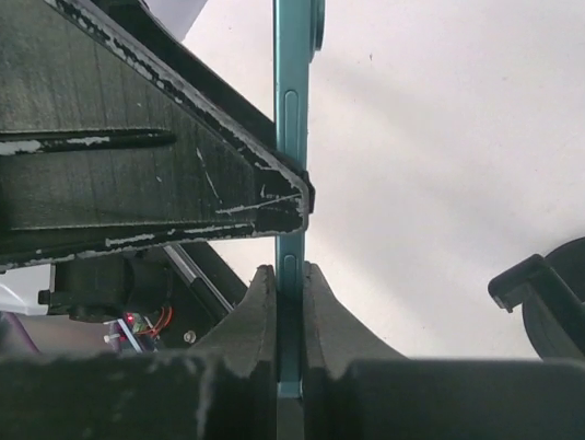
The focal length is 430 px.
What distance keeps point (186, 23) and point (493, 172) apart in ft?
1.82

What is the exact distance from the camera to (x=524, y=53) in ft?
1.18

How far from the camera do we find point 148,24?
0.09 meters

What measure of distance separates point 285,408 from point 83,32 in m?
0.39

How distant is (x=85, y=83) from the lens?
86mm

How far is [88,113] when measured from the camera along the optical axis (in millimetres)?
87

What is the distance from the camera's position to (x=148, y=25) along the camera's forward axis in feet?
0.29

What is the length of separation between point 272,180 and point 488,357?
0.979 feet

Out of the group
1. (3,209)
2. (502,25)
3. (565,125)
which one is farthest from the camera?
(502,25)

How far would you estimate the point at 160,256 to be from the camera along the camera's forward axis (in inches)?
20.49

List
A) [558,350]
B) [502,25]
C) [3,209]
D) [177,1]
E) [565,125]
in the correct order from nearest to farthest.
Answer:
[3,209]
[558,350]
[565,125]
[502,25]
[177,1]

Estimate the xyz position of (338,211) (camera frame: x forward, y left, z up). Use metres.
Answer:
(0.421, -0.045, 0.008)

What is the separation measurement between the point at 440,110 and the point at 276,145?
331 mm

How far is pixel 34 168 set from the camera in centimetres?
8.8

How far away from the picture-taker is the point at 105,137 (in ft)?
0.29

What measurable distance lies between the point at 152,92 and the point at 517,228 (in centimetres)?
32.3

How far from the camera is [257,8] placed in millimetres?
546

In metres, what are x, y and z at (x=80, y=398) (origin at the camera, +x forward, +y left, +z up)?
(0.032, 0.016, -0.014)

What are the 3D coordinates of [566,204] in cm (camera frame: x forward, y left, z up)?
(32.0, -20.9, 1.2)

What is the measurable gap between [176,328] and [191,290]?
0.05 m

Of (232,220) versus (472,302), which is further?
(472,302)

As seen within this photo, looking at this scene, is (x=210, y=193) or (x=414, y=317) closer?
(x=210, y=193)
